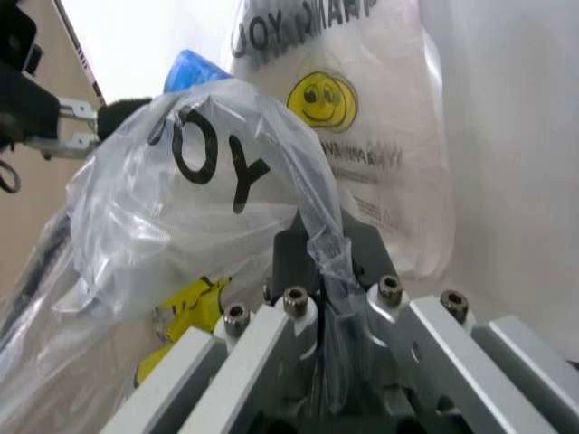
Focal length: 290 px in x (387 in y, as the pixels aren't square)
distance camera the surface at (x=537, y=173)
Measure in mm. around 315 mm
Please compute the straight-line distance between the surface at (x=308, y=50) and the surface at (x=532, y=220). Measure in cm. around 31.8 cm
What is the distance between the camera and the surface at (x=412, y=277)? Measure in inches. around 14.3 in
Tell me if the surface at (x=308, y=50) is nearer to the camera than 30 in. yes
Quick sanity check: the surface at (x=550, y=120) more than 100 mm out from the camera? yes
